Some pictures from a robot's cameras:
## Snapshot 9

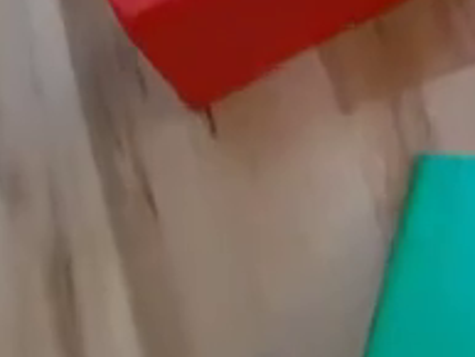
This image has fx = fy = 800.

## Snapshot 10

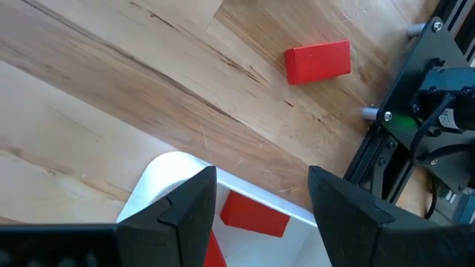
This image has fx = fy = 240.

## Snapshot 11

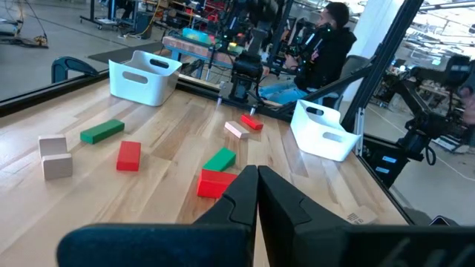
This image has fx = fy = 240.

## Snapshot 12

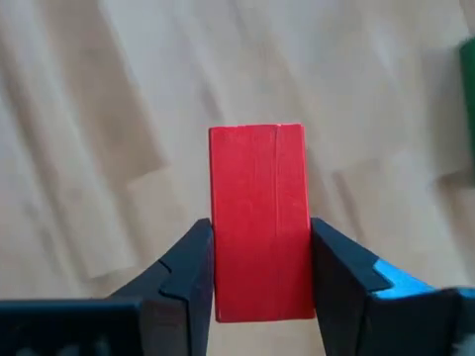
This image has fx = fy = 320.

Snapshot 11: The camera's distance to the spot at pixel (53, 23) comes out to four thousand four hundred twenty-one millimetres.
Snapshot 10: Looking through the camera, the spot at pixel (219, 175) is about one hundred ninety-six millimetres away.
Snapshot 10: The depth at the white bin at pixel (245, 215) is two hundred seven millimetres.
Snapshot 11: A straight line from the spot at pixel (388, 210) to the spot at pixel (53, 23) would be five thousand eight hundred eighty-four millimetres long.
